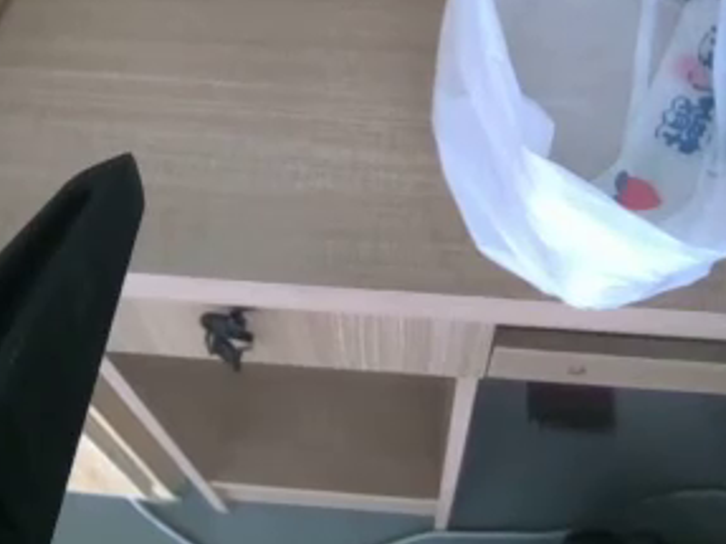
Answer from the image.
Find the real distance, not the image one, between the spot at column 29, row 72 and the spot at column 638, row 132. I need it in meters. 0.363 meters
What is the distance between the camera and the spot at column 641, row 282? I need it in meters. 0.362 meters
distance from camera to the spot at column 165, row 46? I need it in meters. 0.510 meters
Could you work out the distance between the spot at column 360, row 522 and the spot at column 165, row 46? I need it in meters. 0.741 meters
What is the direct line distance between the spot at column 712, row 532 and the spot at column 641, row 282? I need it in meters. 0.829 meters
